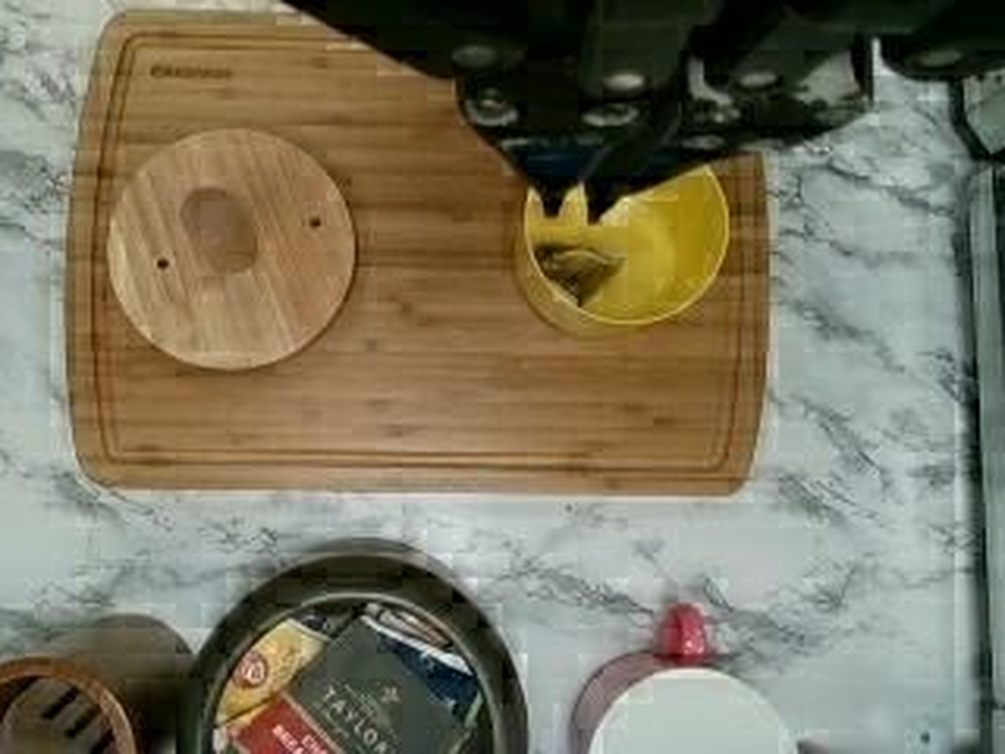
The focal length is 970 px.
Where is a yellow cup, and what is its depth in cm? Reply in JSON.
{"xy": [664, 227], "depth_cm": 57.5}
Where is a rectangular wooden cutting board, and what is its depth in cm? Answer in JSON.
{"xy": [441, 397], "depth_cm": 58.0}
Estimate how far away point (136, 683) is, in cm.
45.9
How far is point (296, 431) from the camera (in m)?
0.58
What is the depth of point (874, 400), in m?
0.61
